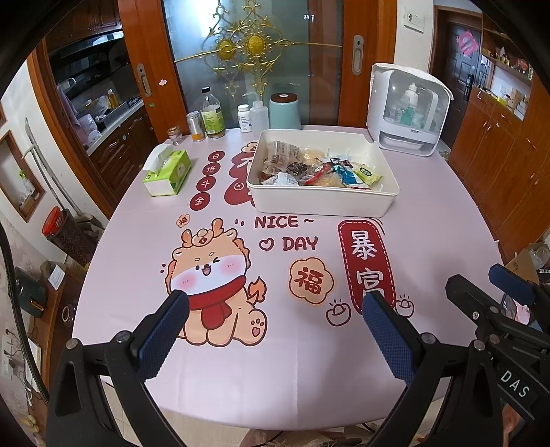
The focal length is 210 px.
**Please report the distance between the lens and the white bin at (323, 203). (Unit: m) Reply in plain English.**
Relative to the camera, the white bin at (323, 203) sits at a depth of 0.419 m.

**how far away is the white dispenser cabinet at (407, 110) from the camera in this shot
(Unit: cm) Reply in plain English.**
Relative to the camera, the white dispenser cabinet at (407, 110) sits at a depth of 48.7 cm.

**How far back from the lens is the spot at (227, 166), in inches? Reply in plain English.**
Relative to the camera, the spot at (227, 166) sits at a depth of 23.1 in.

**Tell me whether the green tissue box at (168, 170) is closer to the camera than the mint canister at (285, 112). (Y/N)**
Y

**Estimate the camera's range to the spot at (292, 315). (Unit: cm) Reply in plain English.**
From where the picture was taken, the spot at (292, 315) is about 33.4 cm away.

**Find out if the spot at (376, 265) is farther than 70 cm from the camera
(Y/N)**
N

